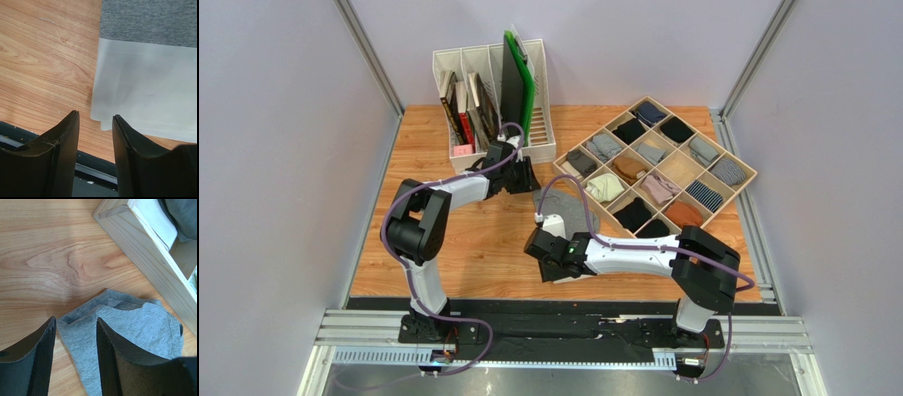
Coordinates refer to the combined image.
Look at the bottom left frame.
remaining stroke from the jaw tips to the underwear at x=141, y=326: 3.7 cm
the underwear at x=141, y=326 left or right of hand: right
